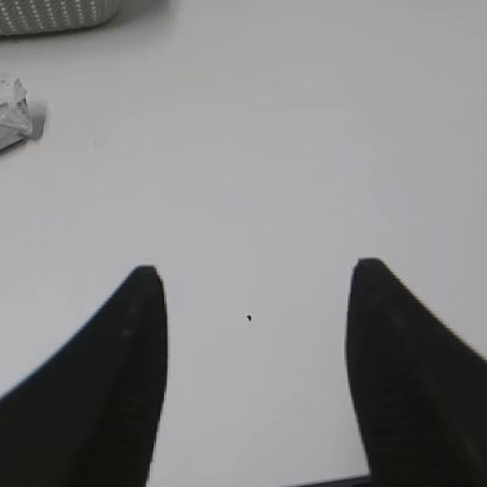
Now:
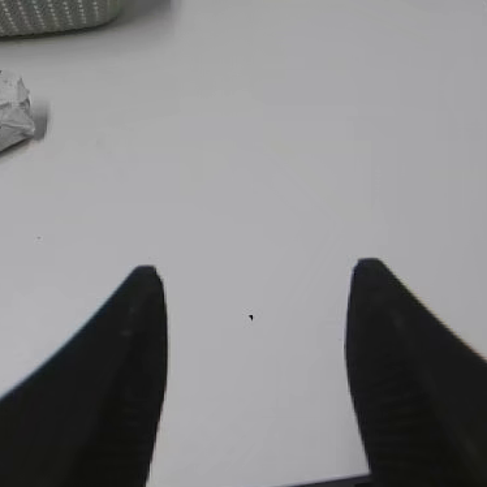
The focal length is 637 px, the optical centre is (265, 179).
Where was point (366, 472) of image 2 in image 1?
[366, 472]
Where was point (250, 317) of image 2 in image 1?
[248, 317]
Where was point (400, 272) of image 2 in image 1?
[399, 273]
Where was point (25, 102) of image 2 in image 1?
[22, 102]
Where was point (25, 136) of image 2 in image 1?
[22, 136]
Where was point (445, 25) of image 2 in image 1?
[444, 26]
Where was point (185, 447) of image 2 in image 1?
[184, 448]
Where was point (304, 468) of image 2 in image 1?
[302, 469]
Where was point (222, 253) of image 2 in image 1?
[220, 253]
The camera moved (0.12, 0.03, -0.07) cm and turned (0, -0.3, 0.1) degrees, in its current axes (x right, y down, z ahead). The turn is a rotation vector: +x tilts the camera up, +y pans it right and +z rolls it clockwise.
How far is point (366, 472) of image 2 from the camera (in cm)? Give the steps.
In image 1: (366, 472)
Lens distortion: small
With the camera's turn undone = (366, 472) rotated by (0, 0.3, -0.1) degrees = (370, 472)
Shift in x = 370 - 366 = 4 px, too small to triangulate
Estimated depth ≈ 30.8 cm
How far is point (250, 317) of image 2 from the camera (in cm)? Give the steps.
In image 1: (248, 317)
Lens distortion: small
With the camera's turn undone = (248, 317) rotated by (0, 0.3, -0.1) degrees = (252, 317)
Shift in x = 252 - 250 = 2 px, too small to triangulate
Estimated depth ≈ 35.6 cm
